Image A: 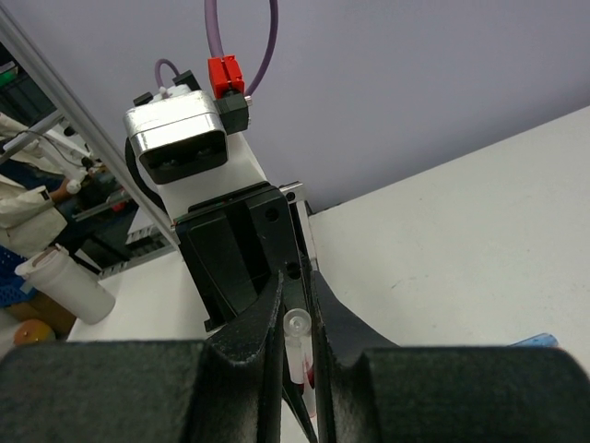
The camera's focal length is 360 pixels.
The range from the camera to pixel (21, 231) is 59.6 inches.
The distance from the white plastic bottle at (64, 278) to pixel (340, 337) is 32.6 inches.
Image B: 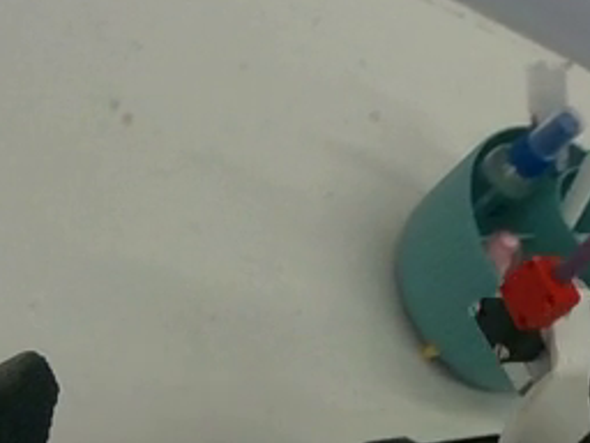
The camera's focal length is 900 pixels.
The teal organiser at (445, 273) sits 19.5 inches from the camera.
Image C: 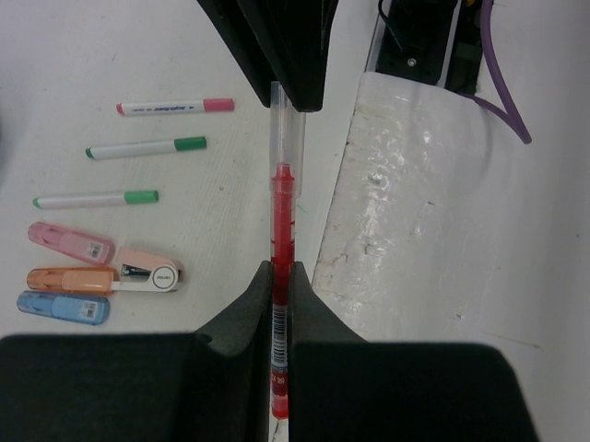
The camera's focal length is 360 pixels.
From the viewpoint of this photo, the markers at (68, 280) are 13.4 inches away.
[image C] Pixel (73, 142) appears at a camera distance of 14.8 inches.
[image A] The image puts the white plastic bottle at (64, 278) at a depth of 29.1 inches.
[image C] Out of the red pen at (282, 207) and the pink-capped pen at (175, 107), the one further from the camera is the pink-capped pen.
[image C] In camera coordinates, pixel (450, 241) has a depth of 14.3 inches.
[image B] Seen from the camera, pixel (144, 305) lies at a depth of 18.6 inches.
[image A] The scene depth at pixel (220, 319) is 8.7 inches.
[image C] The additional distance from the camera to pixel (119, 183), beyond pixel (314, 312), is 11.0 inches.
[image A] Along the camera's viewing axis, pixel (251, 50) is 24.7 inches out.
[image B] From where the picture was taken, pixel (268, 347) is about 19.4 inches away.
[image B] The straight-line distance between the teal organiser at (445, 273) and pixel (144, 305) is 6.5 inches.
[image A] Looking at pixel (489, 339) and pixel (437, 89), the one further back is pixel (437, 89).
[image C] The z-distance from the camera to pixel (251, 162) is 14.8 inches.
